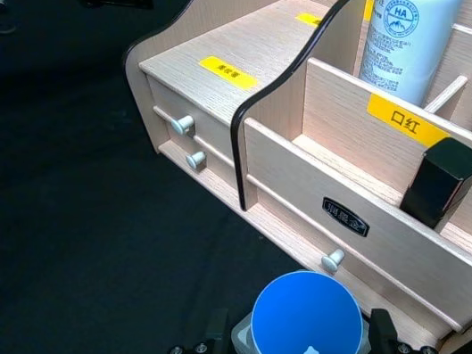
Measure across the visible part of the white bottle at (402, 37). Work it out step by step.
Actual span ≈ 4.2 cm
Opposite edges: (369, 26), (442, 51)
Span in the image = √((442 − 369)² + (51 − 26)²) = 77 px
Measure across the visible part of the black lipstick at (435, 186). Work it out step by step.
Actual span ≈ 3.9 cm
Opposite edges: (416, 218), (463, 144)
Span in the image = √((463 − 416)² + (218 − 144)²) = 88 px
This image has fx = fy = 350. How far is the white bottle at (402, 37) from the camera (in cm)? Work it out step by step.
Depth = focal length × actual span / span in the image = 350 × 4.2 / 77 = 19.1 cm
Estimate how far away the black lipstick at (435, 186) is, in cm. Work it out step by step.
Depth = focal length × actual span / span in the image = 350 × 3.9 / 88 = 15.5 cm
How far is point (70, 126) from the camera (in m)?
0.335
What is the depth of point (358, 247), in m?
0.200
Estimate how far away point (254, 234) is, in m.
0.263
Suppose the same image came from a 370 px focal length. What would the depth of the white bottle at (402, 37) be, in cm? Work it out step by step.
Depth = focal length × actual span / span in the image = 370 × 4.2 / 77 = 20.2 cm
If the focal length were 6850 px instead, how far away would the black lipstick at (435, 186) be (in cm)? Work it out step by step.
Depth = focal length × actual span / span in the image = 6850 × 3.9 / 88 = 303.6 cm
